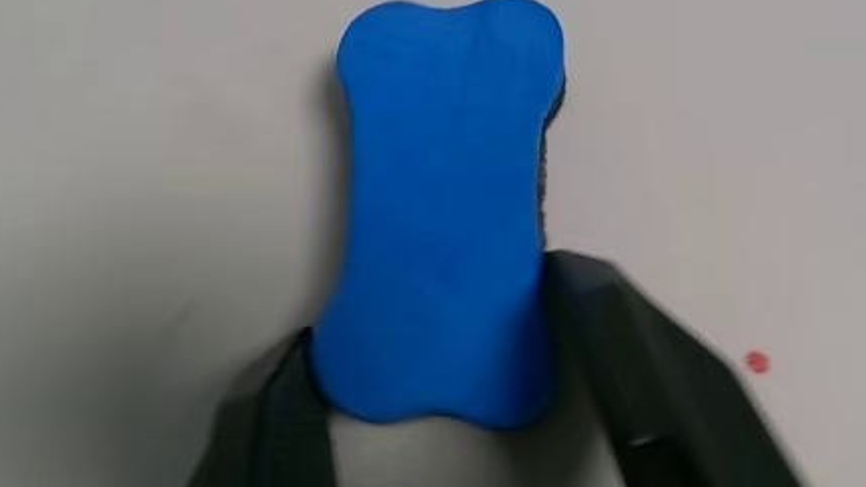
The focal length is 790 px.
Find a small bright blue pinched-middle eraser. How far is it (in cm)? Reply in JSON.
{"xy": [446, 215], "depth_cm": 13.3}
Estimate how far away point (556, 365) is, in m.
0.128
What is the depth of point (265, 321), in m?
0.156
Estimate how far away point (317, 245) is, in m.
0.158
